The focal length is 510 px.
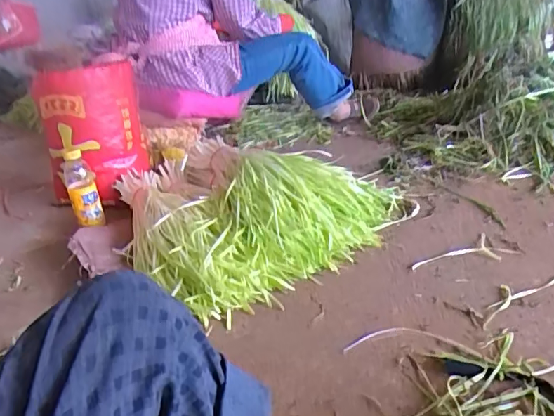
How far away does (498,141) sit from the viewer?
1.546m

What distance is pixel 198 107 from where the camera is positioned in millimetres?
1680

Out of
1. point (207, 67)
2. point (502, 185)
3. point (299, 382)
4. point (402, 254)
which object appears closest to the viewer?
point (299, 382)

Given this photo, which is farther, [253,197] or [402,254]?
[253,197]

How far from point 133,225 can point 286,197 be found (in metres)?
0.425

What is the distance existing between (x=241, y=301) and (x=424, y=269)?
39.1cm

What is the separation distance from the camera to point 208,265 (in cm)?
105.7

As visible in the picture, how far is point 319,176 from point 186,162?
41.8 centimetres

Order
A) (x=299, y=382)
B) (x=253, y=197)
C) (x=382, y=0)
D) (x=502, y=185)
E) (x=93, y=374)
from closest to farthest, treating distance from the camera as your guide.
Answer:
1. (x=93, y=374)
2. (x=299, y=382)
3. (x=253, y=197)
4. (x=502, y=185)
5. (x=382, y=0)

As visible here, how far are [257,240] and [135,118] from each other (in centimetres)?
55.7

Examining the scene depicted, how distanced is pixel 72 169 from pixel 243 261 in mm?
542

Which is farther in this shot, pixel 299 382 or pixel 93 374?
pixel 299 382

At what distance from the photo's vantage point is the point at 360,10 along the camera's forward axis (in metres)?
2.510

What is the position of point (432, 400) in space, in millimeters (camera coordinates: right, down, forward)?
(232, 287, 761)

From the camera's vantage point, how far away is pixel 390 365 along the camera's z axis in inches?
32.65

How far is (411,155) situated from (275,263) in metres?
0.724

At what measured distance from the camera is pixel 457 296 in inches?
38.57

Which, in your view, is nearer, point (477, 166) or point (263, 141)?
point (477, 166)

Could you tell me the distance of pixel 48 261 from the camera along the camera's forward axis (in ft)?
4.041

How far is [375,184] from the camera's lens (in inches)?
55.53

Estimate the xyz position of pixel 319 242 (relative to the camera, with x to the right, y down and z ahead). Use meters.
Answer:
(0.093, 0.074, 1.108)

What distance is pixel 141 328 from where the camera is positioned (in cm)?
40.1

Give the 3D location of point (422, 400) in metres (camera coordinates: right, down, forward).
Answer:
(0.219, 0.290, 0.766)
